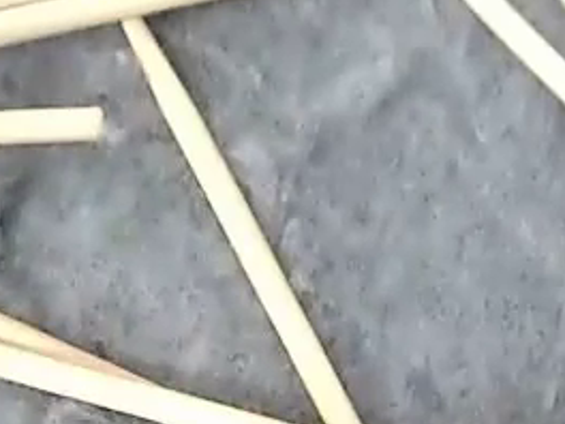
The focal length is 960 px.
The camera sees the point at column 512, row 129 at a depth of 182 mm.
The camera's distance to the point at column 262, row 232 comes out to 178 mm.
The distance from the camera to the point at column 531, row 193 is 180 mm.
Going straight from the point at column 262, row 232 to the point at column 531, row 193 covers 51 mm.
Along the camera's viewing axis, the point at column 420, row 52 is 184 mm out.
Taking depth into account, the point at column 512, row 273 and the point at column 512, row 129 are 27 mm apart.
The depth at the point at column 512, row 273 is 177 mm.
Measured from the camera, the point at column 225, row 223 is 177 mm away.
